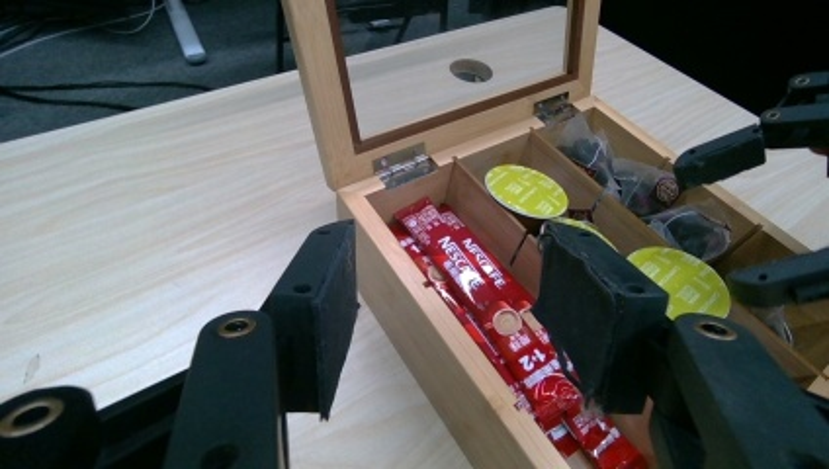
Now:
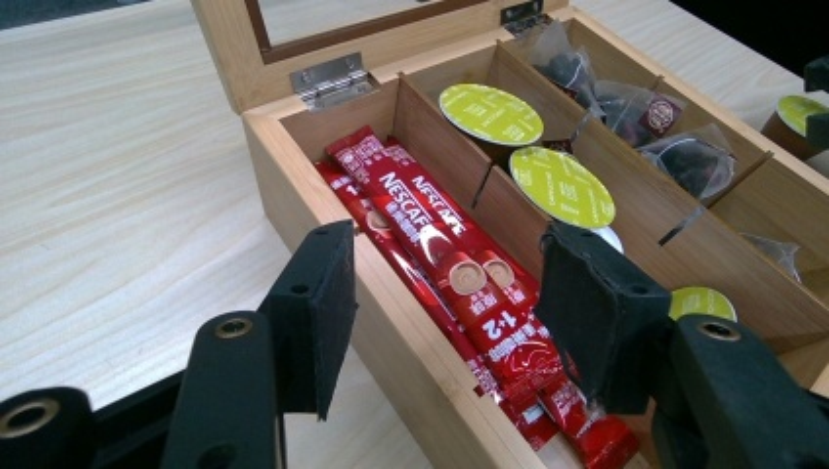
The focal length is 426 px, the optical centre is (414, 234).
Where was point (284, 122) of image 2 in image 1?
[368, 197]
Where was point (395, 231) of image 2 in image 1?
[451, 283]
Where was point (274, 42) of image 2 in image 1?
[363, 137]
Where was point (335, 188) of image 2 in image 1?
[403, 248]
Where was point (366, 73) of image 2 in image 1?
[428, 157]
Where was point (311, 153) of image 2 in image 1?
[386, 220]
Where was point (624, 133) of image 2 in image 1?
[637, 205]
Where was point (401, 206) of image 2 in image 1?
[455, 263]
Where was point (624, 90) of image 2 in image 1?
[637, 168]
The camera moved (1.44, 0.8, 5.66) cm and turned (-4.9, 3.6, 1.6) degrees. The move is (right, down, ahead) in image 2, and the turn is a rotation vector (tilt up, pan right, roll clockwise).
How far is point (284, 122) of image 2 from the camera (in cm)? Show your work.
Same point in image 1: (368, 197)
Lens distortion: small
Without the rotation = (368, 197) rotated by (4.9, -3.6, -1.6) degrees = (338, 161)
Shift in x = 338 - 284 = 54 px
Pixels from centre = 338 - 414 = -76 px
Depth = (focal length * move right - pixels from centre * move ahead) / shift = (426 * 1.44 - (-76) * 5.66) / 54 = (613.44 - (-430.16)) / 54 = 1043.6 / 54 = 19.3 cm
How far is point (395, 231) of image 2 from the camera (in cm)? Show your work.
Same point in image 1: (451, 283)
Lens distortion: small
Without the rotation = (451, 283) rotated by (4.9, -3.6, -1.6) degrees = (425, 246)
Shift in x = 425 - 395 = 30 px
Pixels from centre = 425 - 414 = 11 px
Depth = (focal length * move right - pixels from centre * move ahead) / shift = (426 * 1.44 - 11 * 5.66) / 30 = (613.44 - 62.26) / 30 = 551.18 / 30 = 18.4 cm
